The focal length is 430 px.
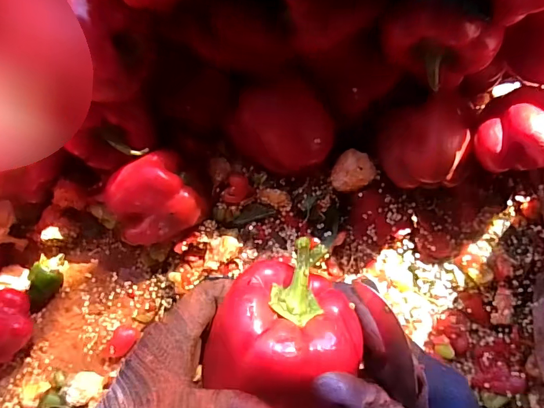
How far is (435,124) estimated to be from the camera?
1.241 ft

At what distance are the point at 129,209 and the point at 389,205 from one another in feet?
0.852

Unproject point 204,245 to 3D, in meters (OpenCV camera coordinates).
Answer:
(-0.072, 0.044, 0.460)

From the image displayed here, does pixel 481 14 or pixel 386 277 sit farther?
pixel 386 277

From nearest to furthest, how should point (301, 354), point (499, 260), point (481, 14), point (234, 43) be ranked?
point (301, 354) < point (481, 14) < point (234, 43) < point (499, 260)

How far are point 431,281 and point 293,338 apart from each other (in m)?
0.271

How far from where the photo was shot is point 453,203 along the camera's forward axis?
1.440ft

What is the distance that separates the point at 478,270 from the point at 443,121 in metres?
0.159

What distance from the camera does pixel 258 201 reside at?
455mm

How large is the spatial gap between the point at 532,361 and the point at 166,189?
1.315 feet

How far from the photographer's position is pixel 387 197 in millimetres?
440

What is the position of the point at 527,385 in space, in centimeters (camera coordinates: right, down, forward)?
(25.4, 18.1, 42.8)

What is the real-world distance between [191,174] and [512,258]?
340 millimetres

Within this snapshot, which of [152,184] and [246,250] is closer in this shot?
[152,184]

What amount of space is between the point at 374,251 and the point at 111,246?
0.973 ft

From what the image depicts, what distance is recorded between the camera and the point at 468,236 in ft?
1.450

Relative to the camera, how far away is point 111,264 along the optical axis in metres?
0.497

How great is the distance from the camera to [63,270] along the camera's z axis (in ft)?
1.624

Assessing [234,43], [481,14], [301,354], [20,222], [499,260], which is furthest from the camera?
[20,222]

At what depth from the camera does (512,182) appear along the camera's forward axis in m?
0.437

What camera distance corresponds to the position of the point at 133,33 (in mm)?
355

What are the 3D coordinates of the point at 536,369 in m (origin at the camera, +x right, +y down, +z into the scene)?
(0.262, 0.164, 0.426)

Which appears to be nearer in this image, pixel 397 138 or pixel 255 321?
pixel 255 321
